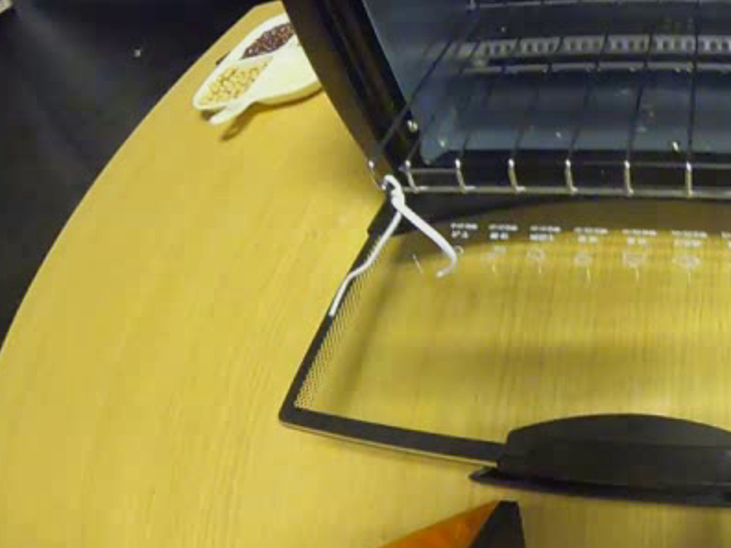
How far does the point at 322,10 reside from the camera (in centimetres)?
21.4

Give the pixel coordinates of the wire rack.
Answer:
(658,133)

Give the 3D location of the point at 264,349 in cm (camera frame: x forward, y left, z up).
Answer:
(32.2, 5.6, -4.4)

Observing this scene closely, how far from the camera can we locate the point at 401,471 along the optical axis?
0.244 meters

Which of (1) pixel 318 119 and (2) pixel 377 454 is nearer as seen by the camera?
(2) pixel 377 454

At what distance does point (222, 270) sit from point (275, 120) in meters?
0.155

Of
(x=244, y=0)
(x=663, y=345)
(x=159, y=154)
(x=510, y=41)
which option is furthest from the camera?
(x=244, y=0)

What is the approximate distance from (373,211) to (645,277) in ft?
0.533

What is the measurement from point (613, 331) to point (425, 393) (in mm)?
87

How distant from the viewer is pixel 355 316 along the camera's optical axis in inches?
12.01

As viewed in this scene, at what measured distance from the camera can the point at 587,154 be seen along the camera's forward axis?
0.227 m

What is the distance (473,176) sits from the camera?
0.253 meters

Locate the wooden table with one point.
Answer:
(122, 410)

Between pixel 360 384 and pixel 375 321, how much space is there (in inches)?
1.45

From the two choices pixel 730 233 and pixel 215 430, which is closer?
pixel 730 233

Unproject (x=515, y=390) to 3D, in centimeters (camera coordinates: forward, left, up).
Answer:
(23.9, -5.9, -5.5)

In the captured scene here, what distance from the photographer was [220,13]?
0.750 metres

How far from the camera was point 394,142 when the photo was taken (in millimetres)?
275

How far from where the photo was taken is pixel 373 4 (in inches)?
8.91
